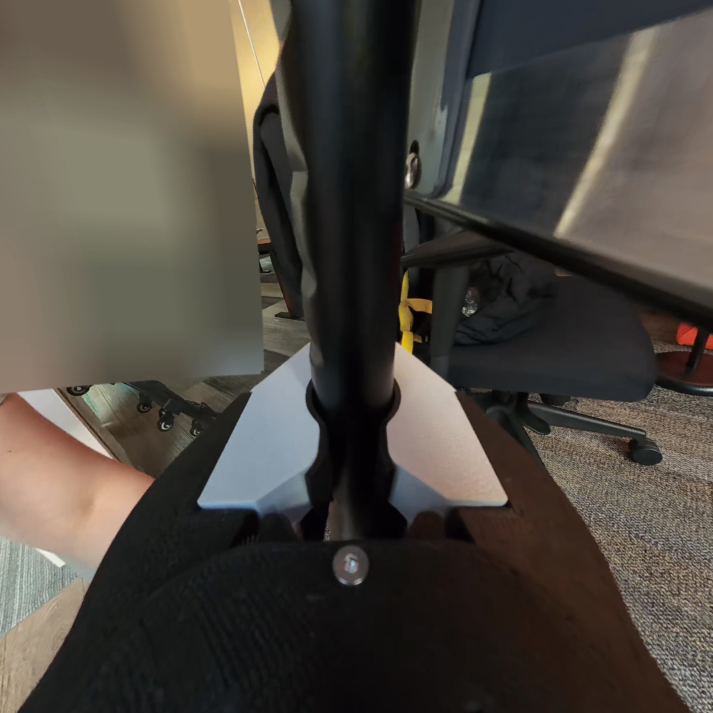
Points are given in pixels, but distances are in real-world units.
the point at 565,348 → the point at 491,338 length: 0.122 m
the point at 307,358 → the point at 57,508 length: 0.253 m
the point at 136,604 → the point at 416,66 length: 0.114 m
